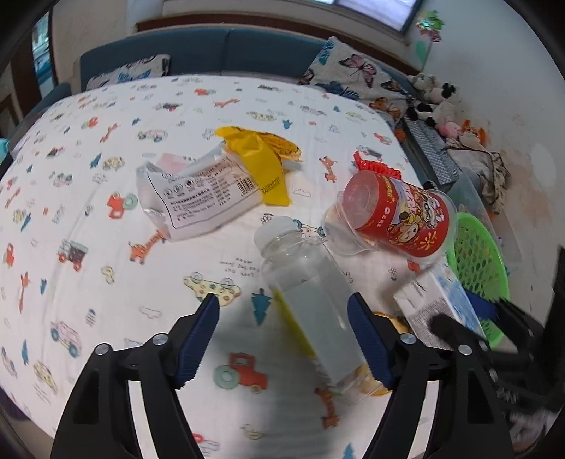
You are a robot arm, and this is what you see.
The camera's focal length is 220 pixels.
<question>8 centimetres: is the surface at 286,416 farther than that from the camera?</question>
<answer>yes</answer>
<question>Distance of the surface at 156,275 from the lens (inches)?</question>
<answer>about 6.8 inches</answer>
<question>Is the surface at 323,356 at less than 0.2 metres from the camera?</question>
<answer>yes</answer>
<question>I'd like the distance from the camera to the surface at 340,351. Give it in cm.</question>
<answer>about 13.6 centimetres</answer>
